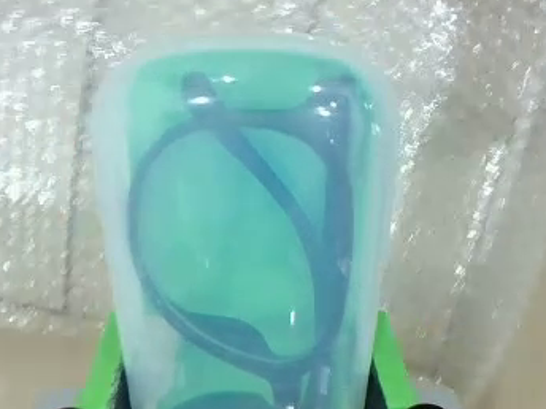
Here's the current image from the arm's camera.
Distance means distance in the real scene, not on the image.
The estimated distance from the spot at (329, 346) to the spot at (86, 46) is 18.8cm.
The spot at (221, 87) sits 10.5cm from the camera.
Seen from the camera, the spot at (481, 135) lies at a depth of 26.0cm.
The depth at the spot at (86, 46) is 24.5cm.
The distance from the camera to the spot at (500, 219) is 26.5cm.
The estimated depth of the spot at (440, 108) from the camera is 25.5cm.
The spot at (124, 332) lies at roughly 12.0cm from the camera.
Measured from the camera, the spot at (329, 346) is 11.9cm away.
